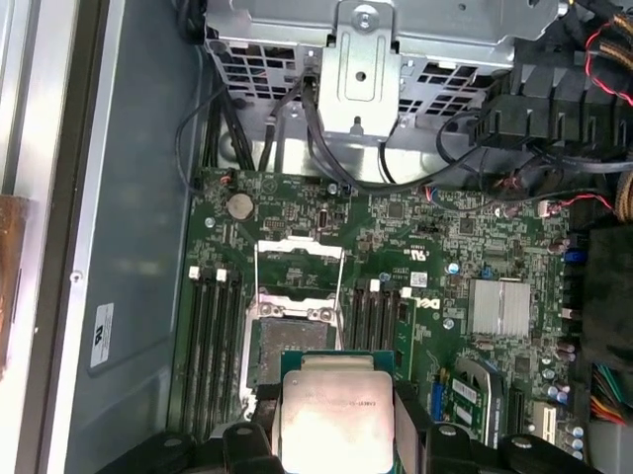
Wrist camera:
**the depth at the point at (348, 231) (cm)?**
Around 31.2 centimeters.

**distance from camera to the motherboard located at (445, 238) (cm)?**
Around 31.4 centimeters.

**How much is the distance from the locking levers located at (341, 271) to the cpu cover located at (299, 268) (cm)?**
Around 3.3 centimeters.

